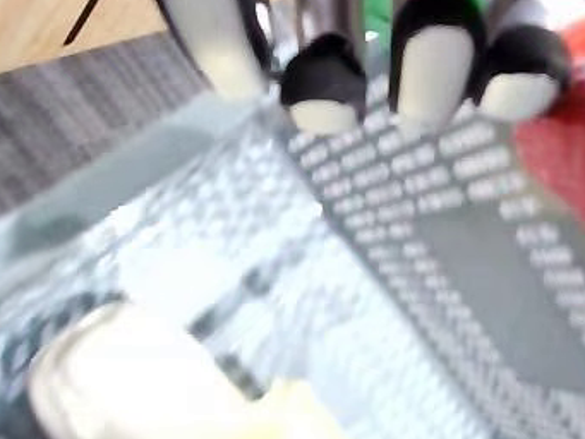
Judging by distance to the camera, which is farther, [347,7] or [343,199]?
[343,199]

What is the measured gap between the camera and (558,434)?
0.303m

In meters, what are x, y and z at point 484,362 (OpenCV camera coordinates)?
(0.119, 0.089, 0.312)

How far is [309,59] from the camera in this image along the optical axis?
0.363 ft

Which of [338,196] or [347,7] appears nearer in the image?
[347,7]

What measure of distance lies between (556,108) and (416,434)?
1.018ft

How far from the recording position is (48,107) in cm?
70.5

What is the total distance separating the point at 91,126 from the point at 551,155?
721 millimetres

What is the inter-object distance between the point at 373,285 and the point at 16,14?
1.168 feet

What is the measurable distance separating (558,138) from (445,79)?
0.083ft

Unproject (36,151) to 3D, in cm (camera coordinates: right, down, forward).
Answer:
(-29.8, -8.4, 69.1)

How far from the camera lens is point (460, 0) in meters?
0.087

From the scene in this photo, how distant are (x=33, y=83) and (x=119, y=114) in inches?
4.21

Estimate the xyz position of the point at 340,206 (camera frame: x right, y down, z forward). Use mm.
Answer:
(29, -8, 314)

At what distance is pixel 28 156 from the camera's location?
684mm

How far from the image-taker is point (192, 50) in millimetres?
98

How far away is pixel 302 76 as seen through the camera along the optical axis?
0.110 m

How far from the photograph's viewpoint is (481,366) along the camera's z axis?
317mm

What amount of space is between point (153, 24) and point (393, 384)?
452 millimetres

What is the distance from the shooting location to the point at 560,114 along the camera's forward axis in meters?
0.092
